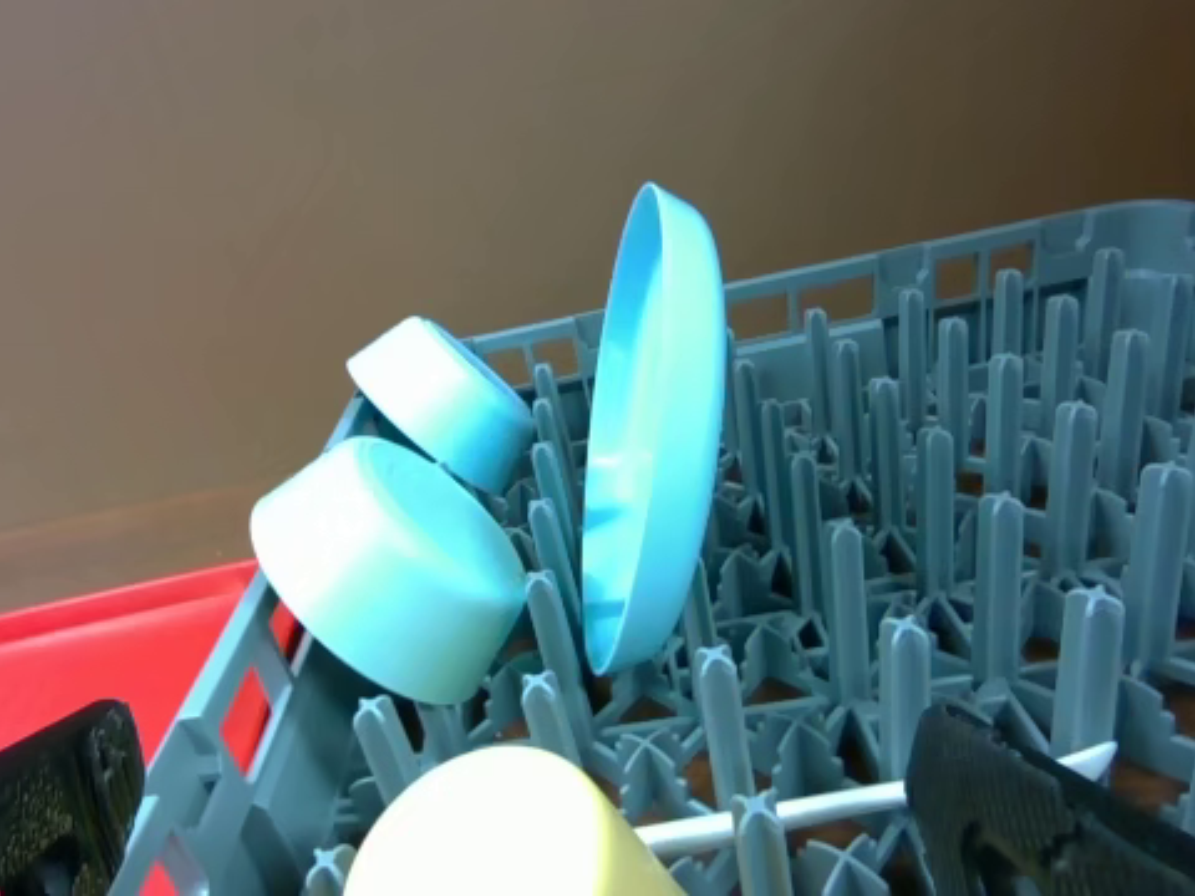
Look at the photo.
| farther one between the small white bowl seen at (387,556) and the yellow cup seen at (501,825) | the small white bowl |
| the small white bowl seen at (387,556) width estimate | 103mm |
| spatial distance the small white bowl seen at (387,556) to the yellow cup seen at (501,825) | 136mm |
